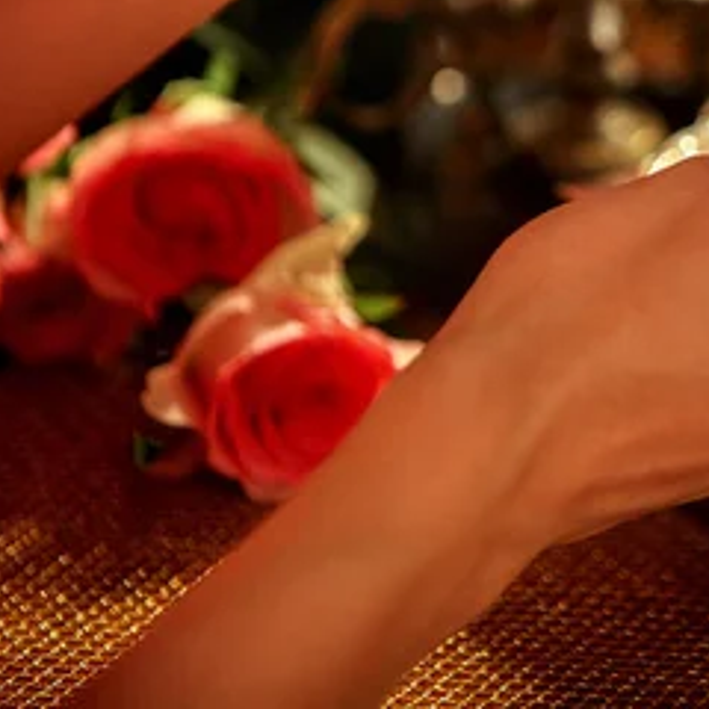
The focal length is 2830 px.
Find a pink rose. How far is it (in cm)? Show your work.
Pixel: (279, 367)
Endpoints: (211, 465), (358, 225)
Size in the image = √((358 - 211)² + (465 - 225)²) = 281 px
Actual size ≈ 7.5 cm
Depth = focal length × actual size / size in the image = 2830 × 7.5 / 281 = 75.5 cm
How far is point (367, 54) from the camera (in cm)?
100.0
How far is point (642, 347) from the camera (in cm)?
62.3
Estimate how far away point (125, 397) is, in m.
0.822
